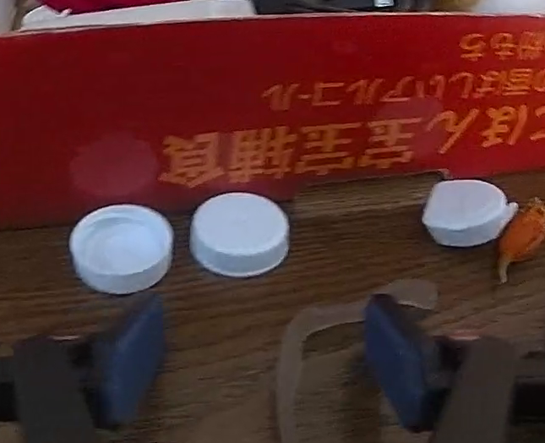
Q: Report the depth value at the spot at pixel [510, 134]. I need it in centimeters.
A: 22.0 cm.
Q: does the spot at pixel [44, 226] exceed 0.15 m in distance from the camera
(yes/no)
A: Yes.
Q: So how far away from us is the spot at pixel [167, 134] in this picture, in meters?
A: 0.182 m.
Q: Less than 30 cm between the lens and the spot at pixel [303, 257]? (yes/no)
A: Yes.
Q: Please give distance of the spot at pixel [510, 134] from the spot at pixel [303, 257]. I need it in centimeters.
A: 9.1 cm.
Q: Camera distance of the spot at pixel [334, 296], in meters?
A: 0.186 m.
